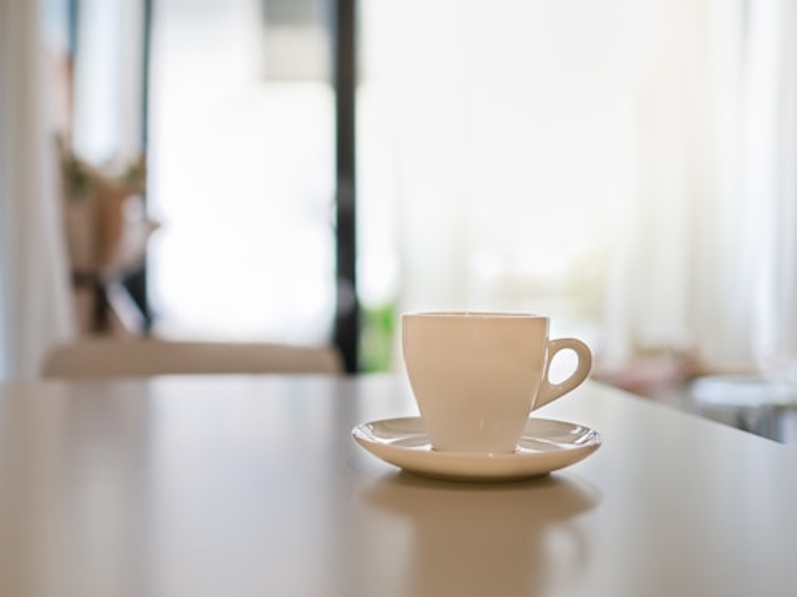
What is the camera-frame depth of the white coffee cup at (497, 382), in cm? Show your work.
Opposite edges: (404, 363), (592, 363)
Real size across the line of sight ~ 10.7 cm
Size in the image = 592 - 404 = 188 px
Focal length ~ 1060 px
Depth = focal length * real size / size in the image = 1060 * 10.7 / 188 = 60.3 cm
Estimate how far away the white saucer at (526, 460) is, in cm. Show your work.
Opposite edges: (354, 440), (601, 443)
Real size across the line of sight ~ 13.5 cm
Size in the image = sqrt((601 - 354)**2 + (443 - 440)**2) = 247 px
Depth = focal length * real size / size in the image = 1060 * 13.5 / 247 = 57.9 cm
